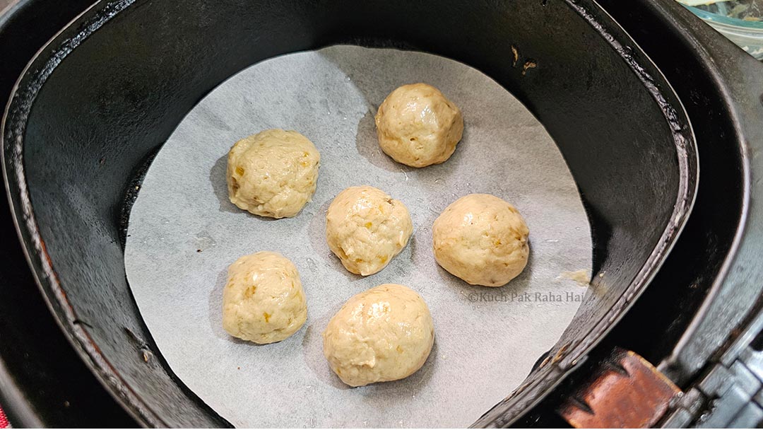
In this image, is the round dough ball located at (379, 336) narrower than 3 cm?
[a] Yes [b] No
[b] No

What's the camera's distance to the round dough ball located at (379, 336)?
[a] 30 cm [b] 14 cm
[a] 30 cm

